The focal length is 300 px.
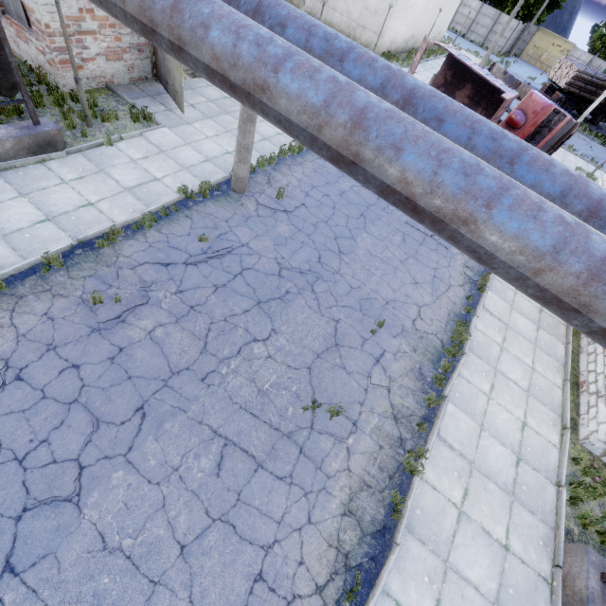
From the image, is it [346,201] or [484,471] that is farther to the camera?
[346,201]

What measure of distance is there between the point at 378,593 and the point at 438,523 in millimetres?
1754

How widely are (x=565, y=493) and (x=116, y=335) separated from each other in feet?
33.6

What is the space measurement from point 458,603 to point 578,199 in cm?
654

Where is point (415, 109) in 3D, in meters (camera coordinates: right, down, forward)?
(1.04, -1.80, 2.82)

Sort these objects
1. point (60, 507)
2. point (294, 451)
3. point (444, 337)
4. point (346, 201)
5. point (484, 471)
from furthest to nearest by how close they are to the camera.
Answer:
point (346, 201)
point (444, 337)
point (484, 471)
point (294, 451)
point (60, 507)

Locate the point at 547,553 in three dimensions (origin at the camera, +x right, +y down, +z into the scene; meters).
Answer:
(4.88, 4.99, 6.04)

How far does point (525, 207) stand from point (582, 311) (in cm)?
80

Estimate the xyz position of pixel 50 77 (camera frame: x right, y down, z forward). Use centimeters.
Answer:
(-835, -748, 1003)

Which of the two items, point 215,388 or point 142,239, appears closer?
point 215,388

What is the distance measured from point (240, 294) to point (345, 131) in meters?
5.64

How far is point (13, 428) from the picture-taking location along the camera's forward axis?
4.81 m

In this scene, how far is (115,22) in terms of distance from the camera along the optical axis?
32.8 feet

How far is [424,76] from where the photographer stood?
24.6 metres

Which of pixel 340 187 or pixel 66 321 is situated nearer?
pixel 66 321

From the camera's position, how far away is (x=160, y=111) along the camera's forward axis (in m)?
11.0

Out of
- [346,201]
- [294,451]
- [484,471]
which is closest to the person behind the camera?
[294,451]

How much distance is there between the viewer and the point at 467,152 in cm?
215

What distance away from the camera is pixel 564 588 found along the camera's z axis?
5.59m

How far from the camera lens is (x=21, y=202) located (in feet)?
23.7

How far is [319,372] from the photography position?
6879 millimetres

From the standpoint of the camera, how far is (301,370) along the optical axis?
678 cm

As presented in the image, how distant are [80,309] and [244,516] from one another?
16.6 feet
